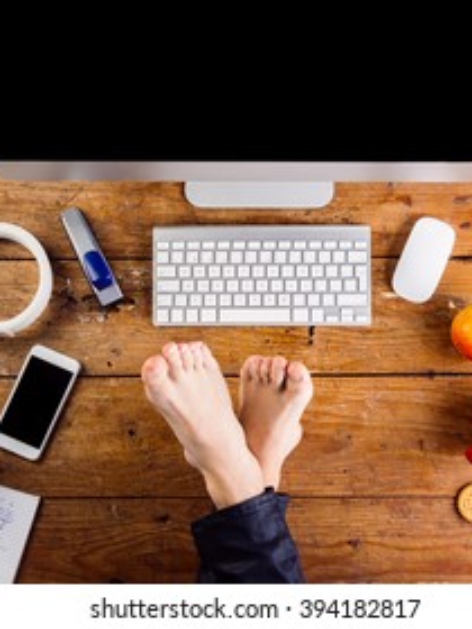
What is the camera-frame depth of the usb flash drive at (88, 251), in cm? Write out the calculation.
Edge pixels: (66, 207), (114, 305)
Physical size parallel to the image plane ≈ 14.3 cm
Apparent size = sqrt((114 - 66)^2 + (305 - 207)^2) = 109 px
Focal length ≈ 840 px
Depth = focal length * physical size / apparent size = 840 * 14.3 / 109 = 110.2 cm
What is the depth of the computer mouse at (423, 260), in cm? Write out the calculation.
Edge pixels: (439, 218), (406, 301)
Physical size parallel to the image plane ≈ 11.8 cm
Apparent size = sqrt((439 - 406)^2 + (301 - 218)^2) = 89 px
Depth = focal length * physical size / apparent size = 840 * 11.8 / 89 = 111.4 cm
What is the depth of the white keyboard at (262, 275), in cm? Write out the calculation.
Edge pixels: (152, 275), (370, 275)
Physical size parallel to the image plane ≈ 28.6 cm
Apparent size = 370 - 152 = 218 px
Depth = focal length * physical size / apparent size = 840 * 28.6 / 218 = 110.2 cm
